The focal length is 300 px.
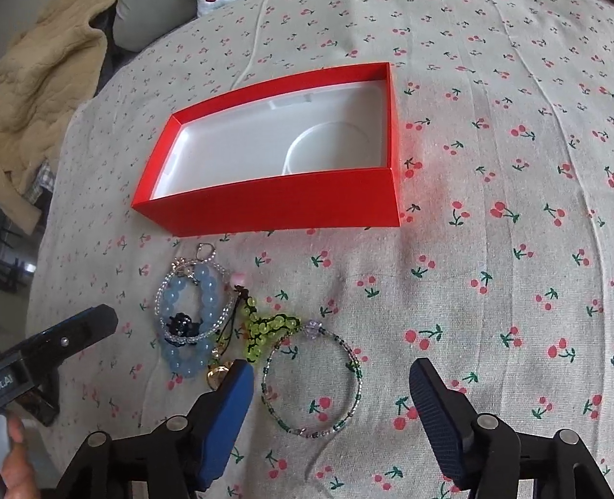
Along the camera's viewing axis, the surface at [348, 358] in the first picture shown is 0.147m out.
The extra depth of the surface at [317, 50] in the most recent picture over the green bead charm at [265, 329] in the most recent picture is 0.098m.
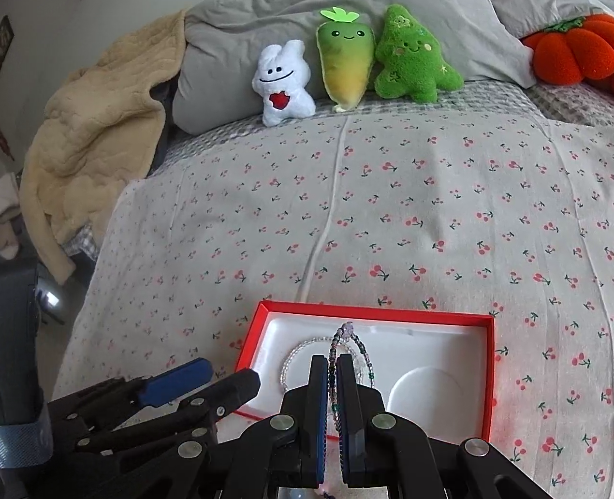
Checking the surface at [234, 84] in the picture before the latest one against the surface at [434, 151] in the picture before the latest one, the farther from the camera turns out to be the surface at [234, 84] in the picture before the latest one.
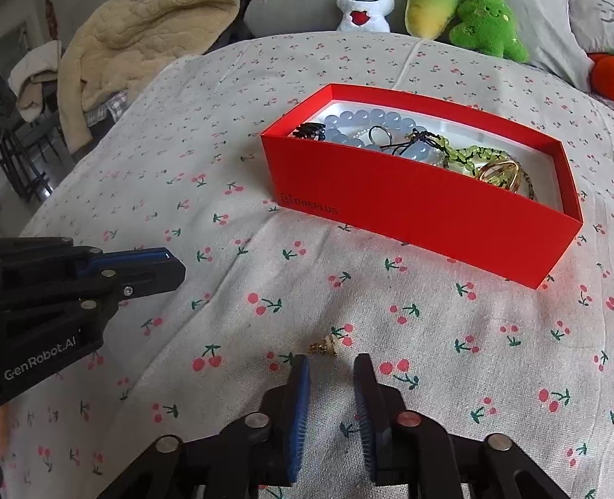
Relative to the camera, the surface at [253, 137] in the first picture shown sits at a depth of 0.195m.
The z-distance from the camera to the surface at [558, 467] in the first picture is 0.037m.
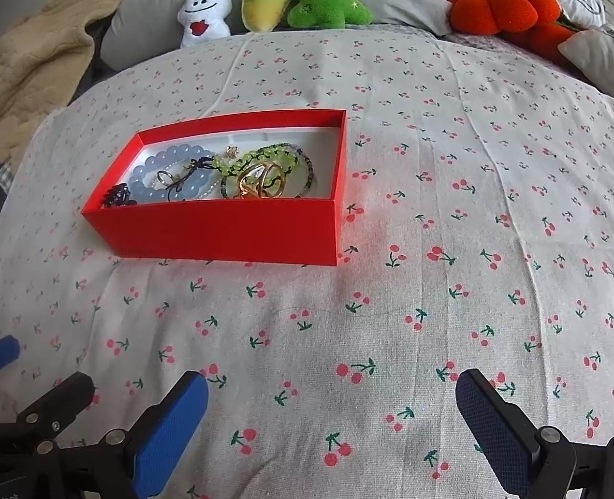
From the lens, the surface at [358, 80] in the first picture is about 0.171m away.
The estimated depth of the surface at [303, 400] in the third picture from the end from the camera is 0.083m.
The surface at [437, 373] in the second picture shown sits 0.171m from the camera.
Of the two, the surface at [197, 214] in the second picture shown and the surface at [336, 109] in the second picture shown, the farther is the surface at [336, 109] in the second picture shown.
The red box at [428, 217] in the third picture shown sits 0.144m from the camera.
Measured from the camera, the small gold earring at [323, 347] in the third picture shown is 0.131m away.
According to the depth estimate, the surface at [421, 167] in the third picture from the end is 0.319m from the camera.
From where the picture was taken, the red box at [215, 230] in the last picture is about 0.165m away.
